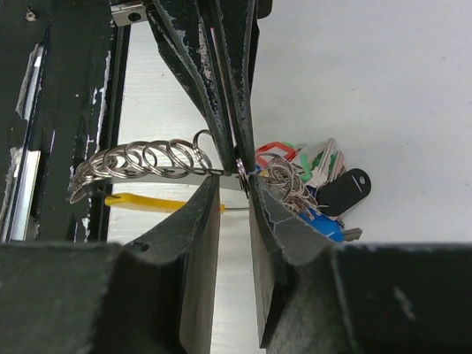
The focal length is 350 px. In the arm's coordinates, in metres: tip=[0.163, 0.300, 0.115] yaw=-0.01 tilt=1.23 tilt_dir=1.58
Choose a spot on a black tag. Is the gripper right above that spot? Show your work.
Black tag: pixel (341, 194)
Where the gripper would land: (241, 215)
Gap right in the image ≈ 0.071 m
Gap up in the image ≈ 0.013 m
Image right, in the arm's axes = (cos(yaw), sin(yaw)) = (cos(-0.01), sin(-0.01)) = (1.000, -0.010)
Image up, in the arm's axes = (-sin(yaw), cos(yaw)) = (0.010, 1.000)
Move = gap right × image right + gap up × image up = 0.071 × (1.000, -0.010) + 0.013 × (0.010, 1.000) = (0.071, 0.012) m
New position = tip + move = (0.163, 0.300) + (0.071, 0.012) = (0.234, 0.312) m
Distance to move = √(0.071² + 0.012²) = 0.072 m
Lined up (within 0.02 m)? 0.072 ≥ 0.02, so no
